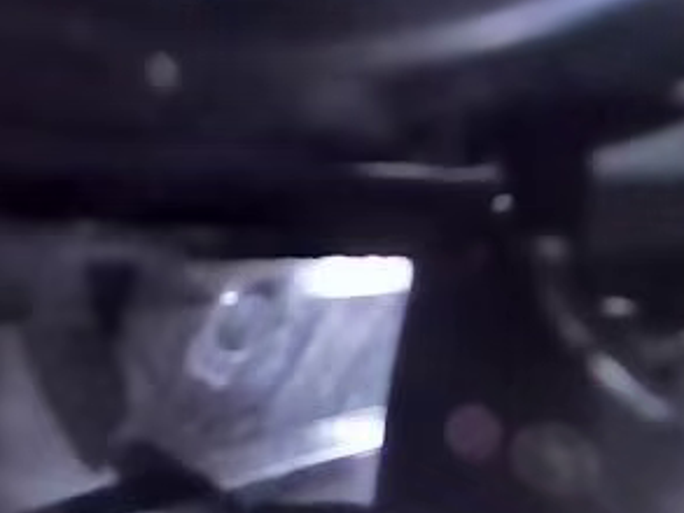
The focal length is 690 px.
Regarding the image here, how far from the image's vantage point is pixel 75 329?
60 mm

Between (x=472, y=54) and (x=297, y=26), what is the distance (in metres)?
0.010

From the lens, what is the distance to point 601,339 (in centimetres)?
4.7

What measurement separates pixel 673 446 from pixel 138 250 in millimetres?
42

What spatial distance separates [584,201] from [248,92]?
0.071 ft

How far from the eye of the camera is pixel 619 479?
48 mm

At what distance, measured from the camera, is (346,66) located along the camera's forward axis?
4.6cm

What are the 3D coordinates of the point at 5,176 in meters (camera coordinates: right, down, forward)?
(-0.023, -0.006, 0.047)

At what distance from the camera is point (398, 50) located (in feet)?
0.149

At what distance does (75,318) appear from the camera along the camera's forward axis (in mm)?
60

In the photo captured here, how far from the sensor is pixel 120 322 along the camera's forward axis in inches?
2.48

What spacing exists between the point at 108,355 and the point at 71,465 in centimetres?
1.6

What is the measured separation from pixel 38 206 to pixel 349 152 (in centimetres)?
2.4

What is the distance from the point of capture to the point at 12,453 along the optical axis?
0.063m

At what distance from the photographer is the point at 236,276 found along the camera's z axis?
0.069m

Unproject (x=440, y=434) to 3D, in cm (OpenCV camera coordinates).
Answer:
(0.8, 1.5, 6.0)

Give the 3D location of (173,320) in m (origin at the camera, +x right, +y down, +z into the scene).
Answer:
(-0.017, 0.006, 0.068)

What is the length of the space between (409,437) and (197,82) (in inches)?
1.42
